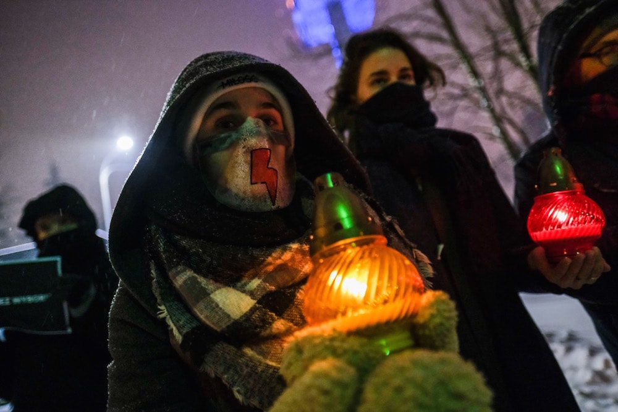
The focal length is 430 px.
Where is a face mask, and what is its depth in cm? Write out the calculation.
Pixel: (249, 167)
Opposite edges: (197, 152), (293, 180)
Apparent size = √((293 − 197)² + (180 − 152)²) = 100 px
True size ≈ 17.7 cm
Distance from the camera = focal length × true size ÷ apparent size = 430 × 17.7 ÷ 100 = 76.1 cm
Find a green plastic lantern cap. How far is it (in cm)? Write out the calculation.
Pixel: (338, 213)
Opposite edges: (327, 173), (345, 239)
Apparent size = √((345 − 327)² + (239 − 173)²) = 68 px
True size ≈ 7.4 cm
Distance from the camera = focal length × true size ÷ apparent size = 430 × 7.4 ÷ 68 = 46.8 cm
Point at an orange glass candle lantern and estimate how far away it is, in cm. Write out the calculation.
Pixel: (355, 265)
Opposite edges: (321, 175), (377, 323)
Apparent size = √((377 − 321)² + (323 − 175)²) = 158 px
True size ≈ 16.6 cm
Distance from the camera = focal length × true size ÷ apparent size = 430 × 16.6 ÷ 158 = 45.2 cm
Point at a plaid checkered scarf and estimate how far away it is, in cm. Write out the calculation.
Pixel: (231, 307)
Opposite edges: (156, 225), (284, 386)
Apparent size = √((284 − 156)² + (386 − 225)²) = 206 px
True size ≈ 32.7 cm
Distance from the camera = focal length × true size ÷ apparent size = 430 × 32.7 ÷ 206 = 68.3 cm
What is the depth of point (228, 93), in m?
0.813
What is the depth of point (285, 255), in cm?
74.2
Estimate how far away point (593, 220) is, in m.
0.727
